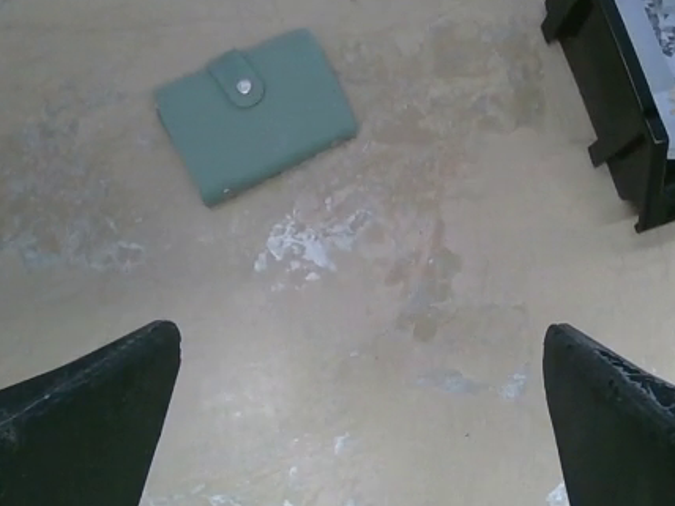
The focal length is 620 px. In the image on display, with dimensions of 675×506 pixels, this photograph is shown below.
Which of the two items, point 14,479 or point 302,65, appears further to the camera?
point 302,65

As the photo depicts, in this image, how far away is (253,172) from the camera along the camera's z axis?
1.237ft

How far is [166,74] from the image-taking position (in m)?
0.404

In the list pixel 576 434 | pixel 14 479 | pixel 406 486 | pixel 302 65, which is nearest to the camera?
pixel 14 479

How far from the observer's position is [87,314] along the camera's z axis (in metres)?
0.381

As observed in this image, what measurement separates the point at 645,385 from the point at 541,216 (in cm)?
29.6

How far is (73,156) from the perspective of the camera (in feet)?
1.302

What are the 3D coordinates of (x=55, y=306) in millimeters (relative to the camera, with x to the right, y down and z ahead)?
(-167, 32, 383)

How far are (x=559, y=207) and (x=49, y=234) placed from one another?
12.47 inches

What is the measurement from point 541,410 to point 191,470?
20.8 cm

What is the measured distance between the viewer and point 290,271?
38.0 centimetres

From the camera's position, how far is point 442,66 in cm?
39.8

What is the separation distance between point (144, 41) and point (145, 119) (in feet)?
0.176

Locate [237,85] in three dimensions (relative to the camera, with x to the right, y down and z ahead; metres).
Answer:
(-0.061, -0.102, 0.378)

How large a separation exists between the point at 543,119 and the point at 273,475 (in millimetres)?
277

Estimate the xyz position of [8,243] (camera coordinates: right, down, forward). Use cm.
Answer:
(-19.9, -0.6, 39.0)

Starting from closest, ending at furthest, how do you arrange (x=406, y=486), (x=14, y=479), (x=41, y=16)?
(x=14, y=479) < (x=406, y=486) < (x=41, y=16)

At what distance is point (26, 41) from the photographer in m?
0.411

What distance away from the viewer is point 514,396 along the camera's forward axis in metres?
0.363

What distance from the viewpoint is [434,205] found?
38.3 cm

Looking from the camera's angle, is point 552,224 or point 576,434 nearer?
point 576,434

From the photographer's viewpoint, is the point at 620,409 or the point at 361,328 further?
the point at 361,328

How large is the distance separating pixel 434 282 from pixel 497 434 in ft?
0.319
